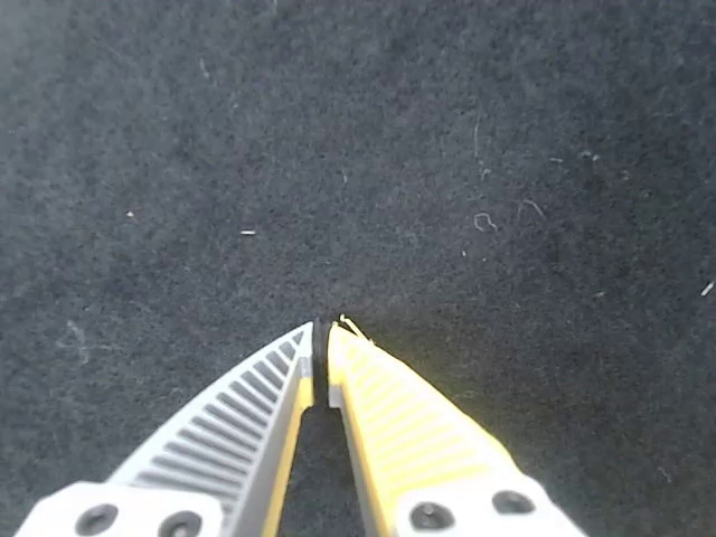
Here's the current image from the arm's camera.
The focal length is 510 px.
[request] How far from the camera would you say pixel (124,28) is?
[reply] 11.3 cm
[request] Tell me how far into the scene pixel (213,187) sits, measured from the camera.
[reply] 12.2 cm
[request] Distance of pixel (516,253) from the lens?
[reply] 12.5 cm
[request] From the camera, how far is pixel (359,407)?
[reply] 10.0 cm
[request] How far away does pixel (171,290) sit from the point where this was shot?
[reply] 12.7 cm
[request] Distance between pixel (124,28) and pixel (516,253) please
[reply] 10.4 cm
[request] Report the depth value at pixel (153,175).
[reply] 12.1 cm
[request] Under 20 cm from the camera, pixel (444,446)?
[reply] Yes
